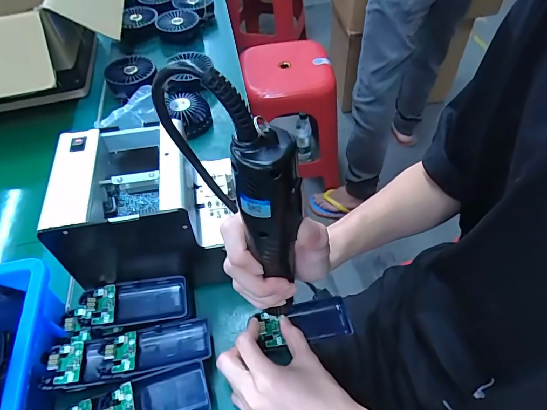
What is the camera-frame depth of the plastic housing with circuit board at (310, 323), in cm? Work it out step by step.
Opposite edges: (257, 338), (349, 319)
True span parallel to the image plane ≈ 9.7 cm
Apparent span = √((349 - 257)² + (338 - 319)²) = 94 px
Focal length ≈ 370 px
Depth = focal length × true span / apparent span = 370 × 9.7 / 94 = 38.2 cm
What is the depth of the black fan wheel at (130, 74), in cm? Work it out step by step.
Opposite edges: (109, 89), (152, 61)
True span parallel to the image plane ≈ 8.8 cm
Apparent span = √((152 - 109)² + (89 - 61)²) = 51 px
Depth = focal length × true span / apparent span = 370 × 8.8 / 51 = 63.8 cm
